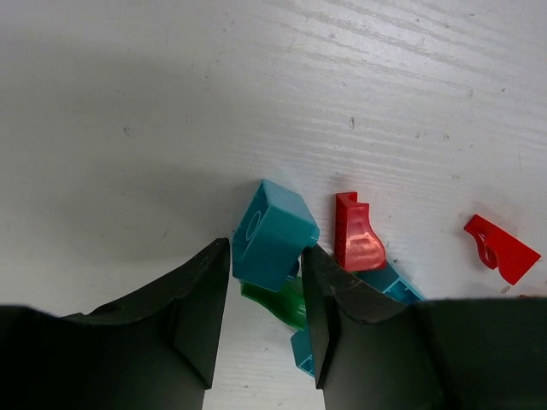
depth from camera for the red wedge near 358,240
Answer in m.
0.142 meters
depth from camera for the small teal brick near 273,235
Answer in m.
0.120 meters
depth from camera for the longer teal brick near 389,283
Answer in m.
0.143 meters
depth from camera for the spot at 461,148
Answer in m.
0.147 meters
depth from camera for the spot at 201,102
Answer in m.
0.128 meters
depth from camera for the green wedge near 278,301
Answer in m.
0.152 meters
